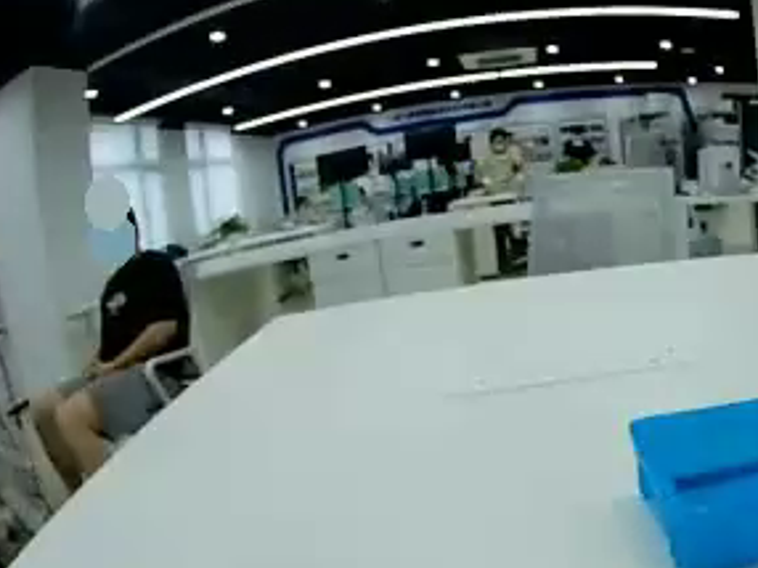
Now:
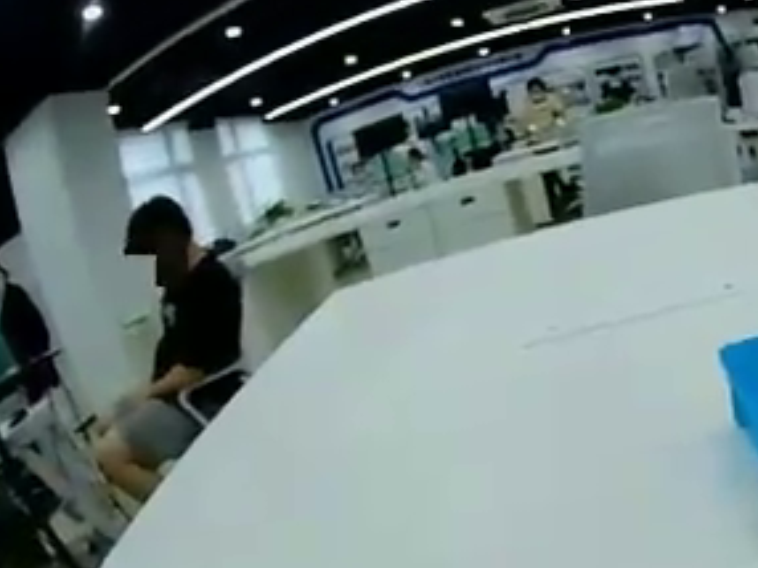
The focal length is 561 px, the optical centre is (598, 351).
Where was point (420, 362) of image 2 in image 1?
[352, 422]
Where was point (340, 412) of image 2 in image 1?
[269, 447]
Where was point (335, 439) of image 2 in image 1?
[260, 472]
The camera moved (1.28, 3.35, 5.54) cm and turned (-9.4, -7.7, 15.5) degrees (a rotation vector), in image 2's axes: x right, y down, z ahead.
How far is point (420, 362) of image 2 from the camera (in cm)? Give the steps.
Match in image 1: (352, 422)
Lens distortion: too large to triangulate
Estimated depth ≈ 63.6 cm
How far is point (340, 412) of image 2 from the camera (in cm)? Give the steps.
Match in image 1: (269, 447)
Lens distortion: too large to triangulate
Estimated depth ≈ 55.9 cm
